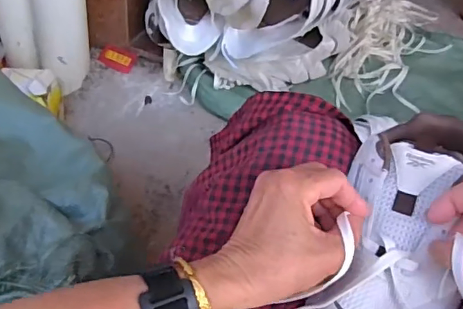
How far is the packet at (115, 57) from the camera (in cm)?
115.5
